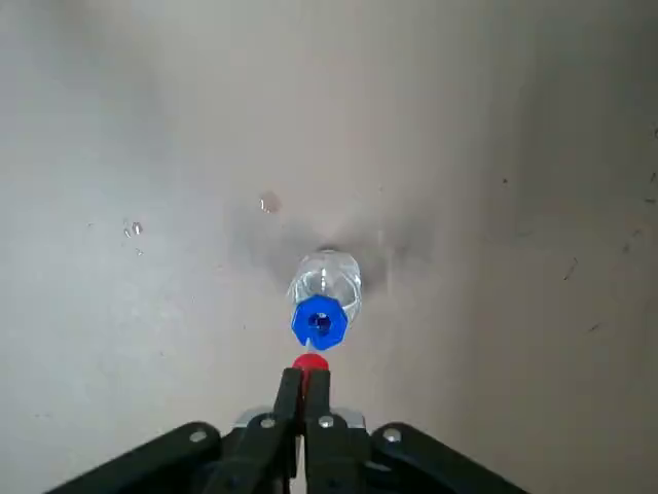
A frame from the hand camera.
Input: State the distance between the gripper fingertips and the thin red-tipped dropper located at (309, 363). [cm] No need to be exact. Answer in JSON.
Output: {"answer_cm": 1}
